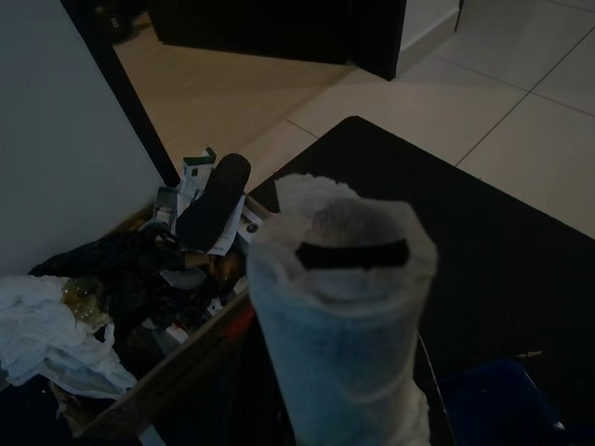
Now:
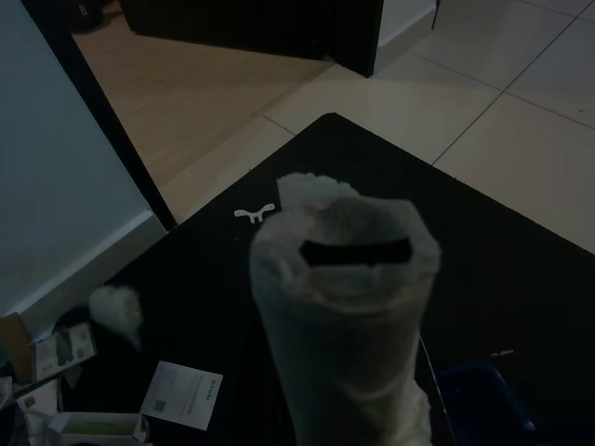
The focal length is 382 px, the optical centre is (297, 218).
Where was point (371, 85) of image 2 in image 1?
[393, 88]
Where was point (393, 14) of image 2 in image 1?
[415, 17]
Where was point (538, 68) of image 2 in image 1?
[566, 67]
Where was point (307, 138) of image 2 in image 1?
[330, 141]
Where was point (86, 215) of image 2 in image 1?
[120, 215]
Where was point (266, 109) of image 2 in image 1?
[289, 113]
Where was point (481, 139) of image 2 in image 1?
[505, 140]
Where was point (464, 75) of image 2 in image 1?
[488, 76]
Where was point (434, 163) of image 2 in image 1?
[458, 164]
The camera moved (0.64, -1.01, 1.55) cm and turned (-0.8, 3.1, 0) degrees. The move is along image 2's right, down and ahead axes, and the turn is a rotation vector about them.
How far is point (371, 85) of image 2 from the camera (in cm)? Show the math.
Match in image 1: (393, 88)
Lens distortion: small
Without the rotation = (393, 88) rotated by (0.8, -3.1, 0) degrees = (372, 84)
Shift in x = 372 − 371 = 1 px, too small to triangulate
Estimated depth ≈ 120.3 cm
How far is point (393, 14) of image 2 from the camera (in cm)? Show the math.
Match in image 1: (415, 17)
Lens distortion: small
Without the rotation = (415, 17) rotated by (0.8, -3.1, 0) degrees = (393, 13)
Shift in y = 13 − 14 = -1 px, too small to triangulate
Estimated depth ≈ 113.2 cm
